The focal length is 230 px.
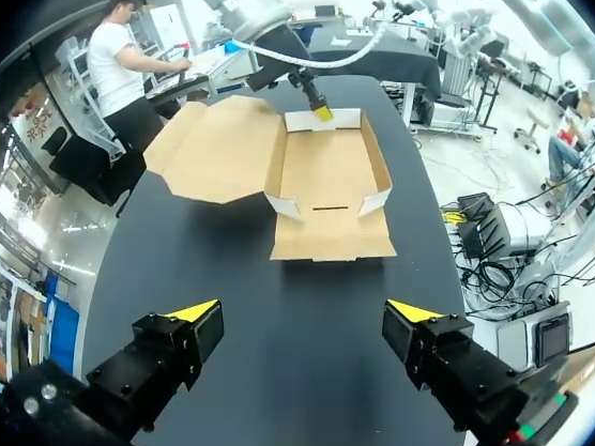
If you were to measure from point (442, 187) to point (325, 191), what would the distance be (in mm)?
1281

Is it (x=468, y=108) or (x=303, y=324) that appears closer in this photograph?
(x=303, y=324)

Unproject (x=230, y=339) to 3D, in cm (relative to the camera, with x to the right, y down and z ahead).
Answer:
(-9.0, 15.6, 26.4)

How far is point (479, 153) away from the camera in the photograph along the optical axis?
1329 millimetres

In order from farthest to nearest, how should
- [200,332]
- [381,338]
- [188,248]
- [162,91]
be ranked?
[162,91], [188,248], [381,338], [200,332]

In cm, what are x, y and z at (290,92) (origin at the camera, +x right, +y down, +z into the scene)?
(-2.4, -41.5, 63.1)

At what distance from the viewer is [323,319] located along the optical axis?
262mm

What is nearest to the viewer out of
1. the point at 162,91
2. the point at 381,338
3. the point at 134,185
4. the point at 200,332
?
the point at 200,332

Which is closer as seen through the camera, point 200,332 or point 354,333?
point 200,332

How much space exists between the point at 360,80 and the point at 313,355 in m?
0.773

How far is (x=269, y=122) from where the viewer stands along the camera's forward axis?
13.78 inches

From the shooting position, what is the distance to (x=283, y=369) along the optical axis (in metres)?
0.233

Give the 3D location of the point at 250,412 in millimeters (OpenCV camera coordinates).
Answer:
(-60, 236, 203)

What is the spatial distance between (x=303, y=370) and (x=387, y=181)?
0.261 metres

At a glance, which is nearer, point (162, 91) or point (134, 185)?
point (162, 91)

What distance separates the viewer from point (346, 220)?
0.895 feet

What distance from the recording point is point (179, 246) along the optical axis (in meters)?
0.364

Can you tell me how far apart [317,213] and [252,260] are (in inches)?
4.76

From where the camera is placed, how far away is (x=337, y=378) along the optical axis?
8.54 inches

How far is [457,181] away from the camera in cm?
122.0

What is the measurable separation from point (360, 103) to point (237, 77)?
11.088 ft

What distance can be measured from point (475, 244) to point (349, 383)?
1.075 meters

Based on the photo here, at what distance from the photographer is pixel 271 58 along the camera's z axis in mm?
275
